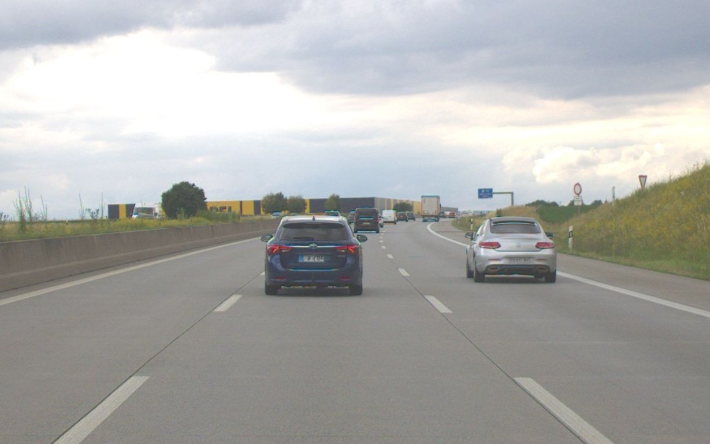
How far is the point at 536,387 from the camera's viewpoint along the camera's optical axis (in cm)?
1729

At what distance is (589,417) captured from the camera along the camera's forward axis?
14.8 m

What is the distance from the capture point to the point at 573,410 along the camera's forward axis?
1533 cm

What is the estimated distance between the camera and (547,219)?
42149mm

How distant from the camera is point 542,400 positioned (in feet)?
52.9

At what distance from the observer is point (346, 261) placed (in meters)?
33.3

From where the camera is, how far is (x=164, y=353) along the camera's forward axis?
21.1 meters

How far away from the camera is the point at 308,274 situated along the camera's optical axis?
1315 inches

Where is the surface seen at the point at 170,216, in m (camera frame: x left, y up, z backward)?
(7.00, 0.20, -75.03)

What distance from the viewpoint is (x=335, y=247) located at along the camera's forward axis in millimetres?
33495
